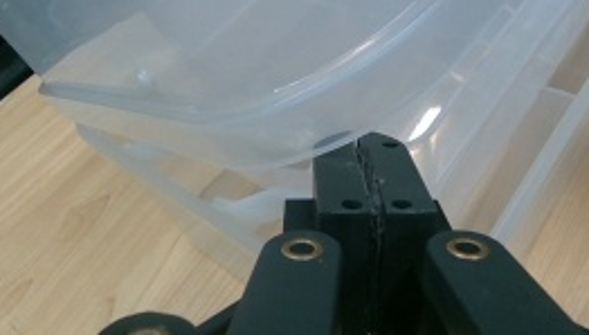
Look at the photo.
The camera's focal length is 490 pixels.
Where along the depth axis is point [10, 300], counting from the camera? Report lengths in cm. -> 29.2 centimetres, roughly.
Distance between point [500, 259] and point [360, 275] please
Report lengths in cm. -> About 2.6 centimetres, straight-line.
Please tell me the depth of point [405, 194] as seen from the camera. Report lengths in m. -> Approximately 0.091 metres.
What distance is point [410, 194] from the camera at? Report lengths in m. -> Around 0.091 metres.
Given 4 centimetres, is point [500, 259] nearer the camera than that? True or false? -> false
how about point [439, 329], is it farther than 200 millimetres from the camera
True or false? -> false
